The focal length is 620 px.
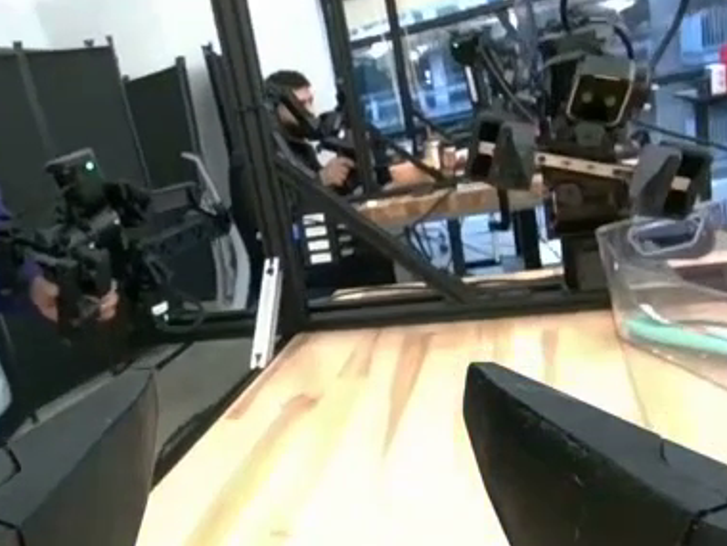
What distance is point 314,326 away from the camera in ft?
2.709

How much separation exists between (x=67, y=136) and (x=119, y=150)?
0.341m

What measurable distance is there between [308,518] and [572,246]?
1.420ft

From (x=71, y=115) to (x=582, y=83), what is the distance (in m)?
3.051

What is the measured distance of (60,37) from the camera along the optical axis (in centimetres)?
346.6

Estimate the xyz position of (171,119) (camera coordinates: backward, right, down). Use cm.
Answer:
(-332.2, -105.9, -84.2)

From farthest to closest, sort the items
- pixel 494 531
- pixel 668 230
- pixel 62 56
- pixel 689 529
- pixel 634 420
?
pixel 62 56
pixel 668 230
pixel 634 420
pixel 494 531
pixel 689 529

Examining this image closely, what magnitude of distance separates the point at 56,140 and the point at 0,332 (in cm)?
98.5

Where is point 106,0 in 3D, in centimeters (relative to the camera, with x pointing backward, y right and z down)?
(-340.7, -146.9, -155.6)

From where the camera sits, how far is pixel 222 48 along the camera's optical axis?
2.441ft

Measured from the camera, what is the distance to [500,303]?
2.479ft

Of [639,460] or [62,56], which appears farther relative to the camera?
[62,56]

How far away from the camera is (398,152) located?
209.4cm

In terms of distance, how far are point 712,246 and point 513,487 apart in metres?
0.680

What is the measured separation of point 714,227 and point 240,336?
0.571 m

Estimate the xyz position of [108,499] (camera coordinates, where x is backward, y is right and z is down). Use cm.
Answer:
(-7.9, -3.4, 3.1)

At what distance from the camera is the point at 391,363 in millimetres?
677

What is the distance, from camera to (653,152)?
0.558 m

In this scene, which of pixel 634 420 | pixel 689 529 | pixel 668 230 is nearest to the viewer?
pixel 689 529

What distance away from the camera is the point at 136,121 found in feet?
11.087

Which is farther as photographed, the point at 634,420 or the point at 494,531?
the point at 634,420

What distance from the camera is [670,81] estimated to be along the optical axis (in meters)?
3.903
